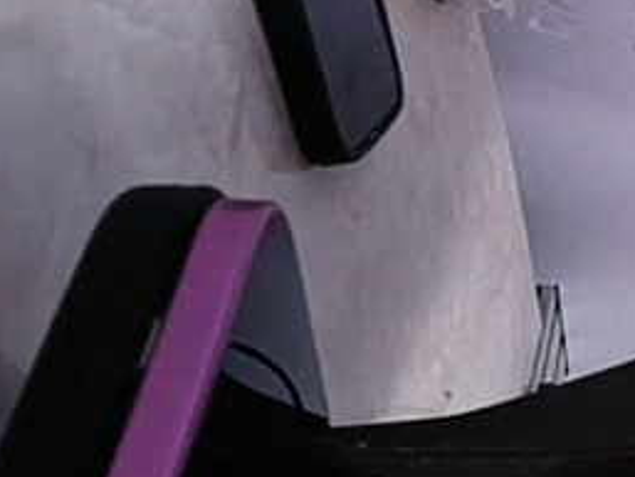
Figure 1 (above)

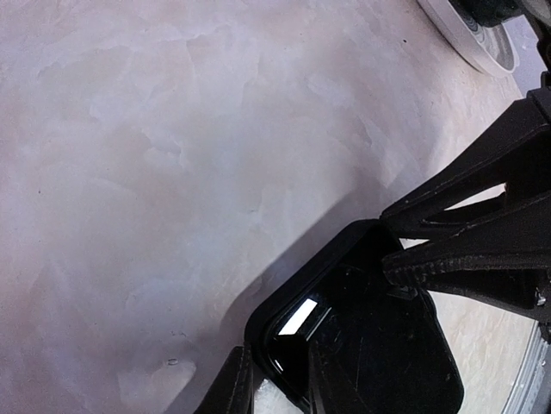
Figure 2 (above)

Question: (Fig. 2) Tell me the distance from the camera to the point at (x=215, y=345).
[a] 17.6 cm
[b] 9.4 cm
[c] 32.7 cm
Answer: b

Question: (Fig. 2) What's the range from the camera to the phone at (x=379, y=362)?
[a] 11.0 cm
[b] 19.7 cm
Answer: a

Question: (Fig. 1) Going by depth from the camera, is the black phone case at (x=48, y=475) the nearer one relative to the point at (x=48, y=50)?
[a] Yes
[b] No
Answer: a

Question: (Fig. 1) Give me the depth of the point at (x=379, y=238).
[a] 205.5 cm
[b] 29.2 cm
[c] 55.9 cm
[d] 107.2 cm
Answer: b

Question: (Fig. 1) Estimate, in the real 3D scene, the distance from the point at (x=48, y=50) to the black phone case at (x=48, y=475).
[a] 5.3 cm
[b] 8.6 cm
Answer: b

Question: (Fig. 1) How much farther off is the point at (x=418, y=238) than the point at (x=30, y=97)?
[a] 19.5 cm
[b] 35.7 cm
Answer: a

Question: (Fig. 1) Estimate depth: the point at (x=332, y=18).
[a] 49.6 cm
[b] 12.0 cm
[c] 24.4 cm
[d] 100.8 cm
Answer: c

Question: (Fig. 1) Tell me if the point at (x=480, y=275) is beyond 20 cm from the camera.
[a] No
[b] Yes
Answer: b

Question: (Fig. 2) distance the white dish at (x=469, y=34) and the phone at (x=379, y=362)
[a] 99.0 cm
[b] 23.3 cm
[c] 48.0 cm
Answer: b

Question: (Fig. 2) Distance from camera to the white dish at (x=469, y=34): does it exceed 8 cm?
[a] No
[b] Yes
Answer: b

